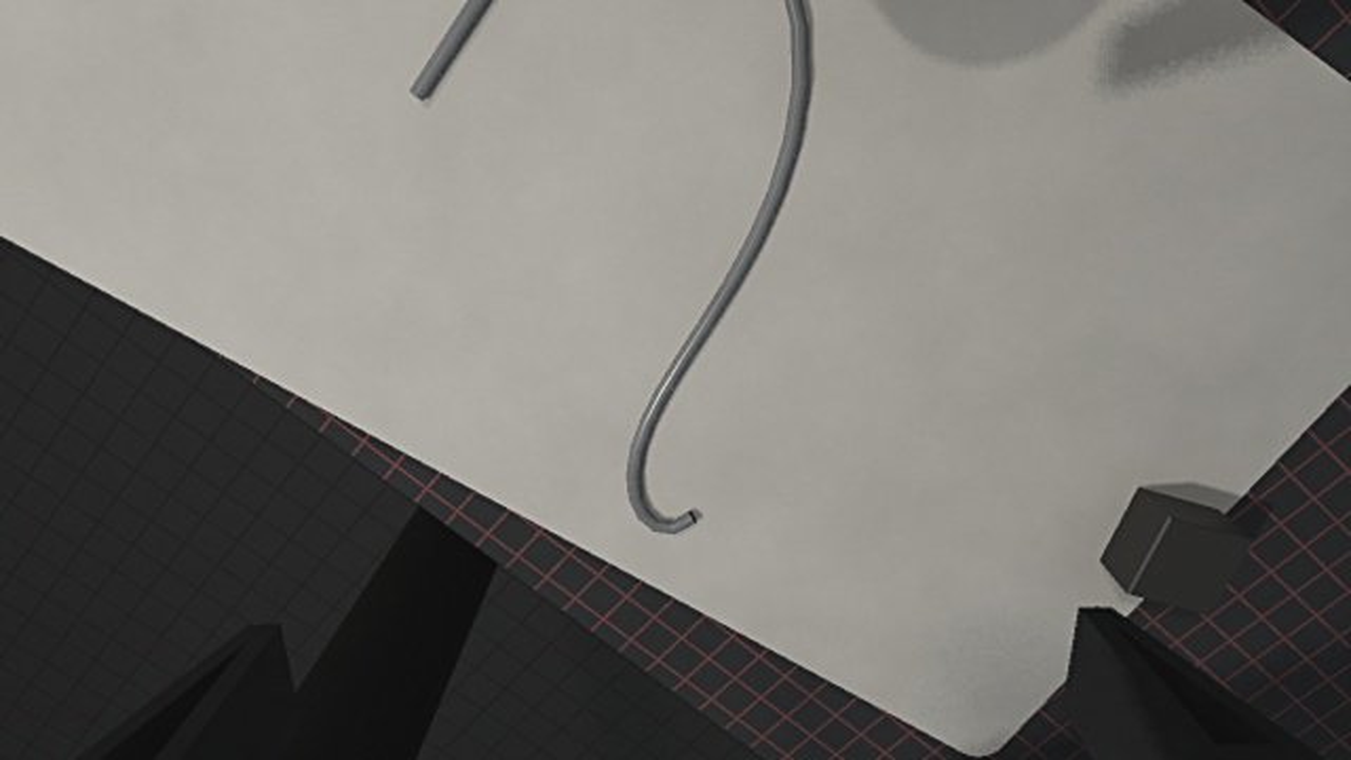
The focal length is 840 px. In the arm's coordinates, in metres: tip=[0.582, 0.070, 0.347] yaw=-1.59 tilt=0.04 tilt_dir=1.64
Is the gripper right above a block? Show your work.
Block: at (1174, 552)
Where the gripper would land: (697, 251)
Error right in the picture ≈ 0.203 m
Error up in the picture ≈ -0.128 m
Picture right, in the arm's axes = (cos(yaw), sin(yaw)) = (cos(-1.59), sin(-1.59)) = (-0.019, -1.000)
Picture up, in the arm's axes = (-sin(yaw), cos(yaw)) = (1.000, -0.019)
Move = error right × picture right + error up × picture up = 0.203 × (-0.019, -1.000) + (-0.128) × (1.000, -0.019) = (-0.132, -0.201) m
Goal = tip + move = (0.582, 0.070) + (-0.132, -0.201) = (0.450, -0.131) m
Length of the move = √((-0.132)² + (-0.201)²) = 0.240 m
Lined up (within 0.02 m)? 0.240 ≥ 0.02, so no
